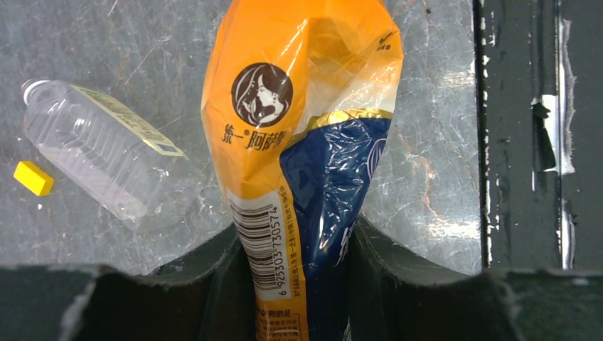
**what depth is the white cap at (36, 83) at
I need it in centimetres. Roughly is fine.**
The camera is 34 centimetres from the white cap at (36, 83).

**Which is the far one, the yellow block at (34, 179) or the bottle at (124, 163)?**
It would be the yellow block.

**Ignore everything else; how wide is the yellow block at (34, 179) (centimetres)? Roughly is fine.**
It's about 3 centimetres across.

